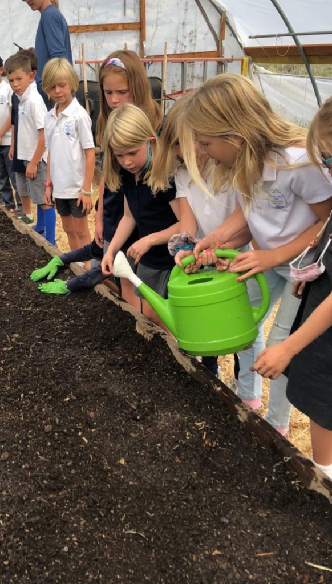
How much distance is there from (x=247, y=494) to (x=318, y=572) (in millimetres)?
278

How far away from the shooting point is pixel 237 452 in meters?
1.53

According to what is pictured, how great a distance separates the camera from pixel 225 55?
8016 mm

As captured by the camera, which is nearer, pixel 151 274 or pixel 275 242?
pixel 275 242

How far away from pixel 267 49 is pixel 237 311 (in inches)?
259

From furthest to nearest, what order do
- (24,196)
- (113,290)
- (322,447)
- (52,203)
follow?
(24,196) → (52,203) → (113,290) → (322,447)

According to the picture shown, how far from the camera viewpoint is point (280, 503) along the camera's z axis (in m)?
1.36

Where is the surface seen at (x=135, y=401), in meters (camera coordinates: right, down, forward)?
(-0.11, 0.41, 1.80)

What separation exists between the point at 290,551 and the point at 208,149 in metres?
1.15

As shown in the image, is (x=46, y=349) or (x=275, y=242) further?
(x=46, y=349)

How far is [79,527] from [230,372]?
1497mm

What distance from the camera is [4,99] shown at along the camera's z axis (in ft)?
14.8

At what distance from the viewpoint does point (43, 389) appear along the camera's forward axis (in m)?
1.89

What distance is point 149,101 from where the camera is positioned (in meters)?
2.31

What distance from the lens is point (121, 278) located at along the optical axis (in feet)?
8.74

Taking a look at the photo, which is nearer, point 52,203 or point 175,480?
point 175,480

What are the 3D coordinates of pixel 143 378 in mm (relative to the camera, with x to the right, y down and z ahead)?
(-89, 343, 1928)

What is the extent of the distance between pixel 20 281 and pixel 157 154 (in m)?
1.39

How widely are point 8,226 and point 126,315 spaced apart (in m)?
2.05

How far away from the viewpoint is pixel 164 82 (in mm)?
6945

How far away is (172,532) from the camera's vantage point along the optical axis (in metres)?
1.30

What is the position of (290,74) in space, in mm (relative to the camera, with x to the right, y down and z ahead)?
(1639, -2876, 6422)

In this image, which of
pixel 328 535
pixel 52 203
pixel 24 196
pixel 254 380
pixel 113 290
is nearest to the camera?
pixel 328 535
